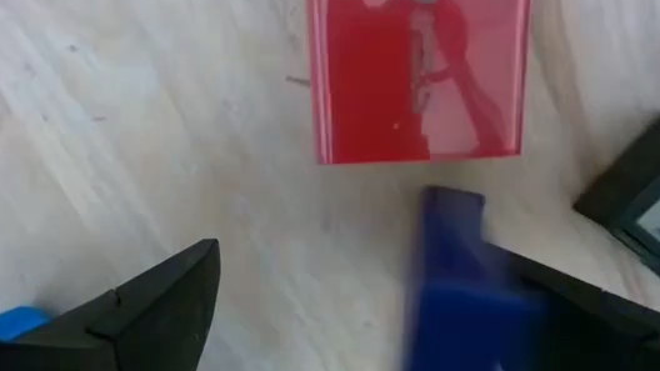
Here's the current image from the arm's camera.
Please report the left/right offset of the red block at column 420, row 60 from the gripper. right 0.6 in
